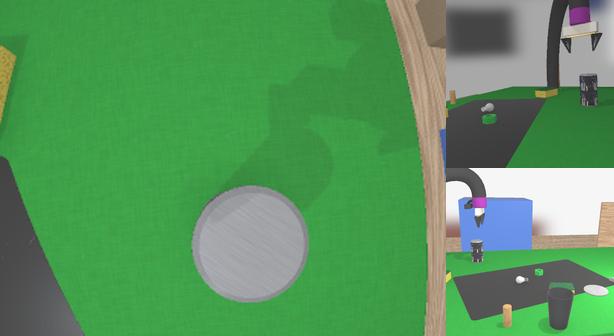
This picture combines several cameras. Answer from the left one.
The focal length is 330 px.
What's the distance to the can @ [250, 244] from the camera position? About 17.4 centimetres
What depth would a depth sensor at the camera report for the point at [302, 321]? About 29.0 centimetres
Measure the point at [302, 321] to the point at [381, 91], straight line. About 24.6 centimetres
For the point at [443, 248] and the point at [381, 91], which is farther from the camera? The point at [443, 248]
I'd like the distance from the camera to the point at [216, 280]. About 17.2 centimetres
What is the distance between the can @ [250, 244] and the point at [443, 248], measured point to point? About 129.4 centimetres
